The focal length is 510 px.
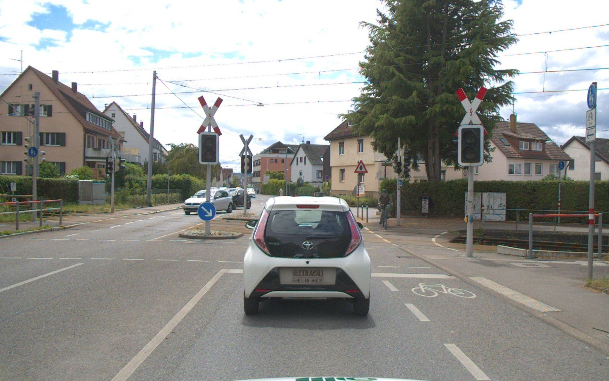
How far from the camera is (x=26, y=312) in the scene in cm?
647

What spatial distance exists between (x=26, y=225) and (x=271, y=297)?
17416mm

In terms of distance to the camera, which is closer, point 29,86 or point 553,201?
point 553,201

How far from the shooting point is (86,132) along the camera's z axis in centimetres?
5365

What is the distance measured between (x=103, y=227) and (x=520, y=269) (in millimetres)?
16364

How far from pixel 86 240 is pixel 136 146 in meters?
67.8

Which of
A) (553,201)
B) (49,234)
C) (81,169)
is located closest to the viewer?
(49,234)

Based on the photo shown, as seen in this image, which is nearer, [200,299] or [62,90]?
[200,299]

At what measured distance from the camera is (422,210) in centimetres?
2779

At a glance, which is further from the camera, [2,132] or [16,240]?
[2,132]

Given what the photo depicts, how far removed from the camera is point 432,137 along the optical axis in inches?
1086

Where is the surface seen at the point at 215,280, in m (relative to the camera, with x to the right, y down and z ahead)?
(-1.63, 1.54, 8.88)

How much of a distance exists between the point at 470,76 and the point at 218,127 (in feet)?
53.8

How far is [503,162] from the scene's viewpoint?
189ft

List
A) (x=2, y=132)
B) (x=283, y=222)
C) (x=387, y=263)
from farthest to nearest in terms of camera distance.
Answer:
(x=2, y=132) → (x=387, y=263) → (x=283, y=222)

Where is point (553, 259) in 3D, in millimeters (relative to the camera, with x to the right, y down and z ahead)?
(5862, 1662, 12315)

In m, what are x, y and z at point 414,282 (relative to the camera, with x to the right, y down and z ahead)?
(1.86, 1.61, 9.09)

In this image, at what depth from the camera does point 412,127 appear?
28.1 metres

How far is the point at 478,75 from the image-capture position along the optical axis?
26519mm

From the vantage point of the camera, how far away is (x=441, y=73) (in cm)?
2469

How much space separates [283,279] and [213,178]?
227 feet

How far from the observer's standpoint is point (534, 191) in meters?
25.5

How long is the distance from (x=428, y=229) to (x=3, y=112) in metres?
47.5
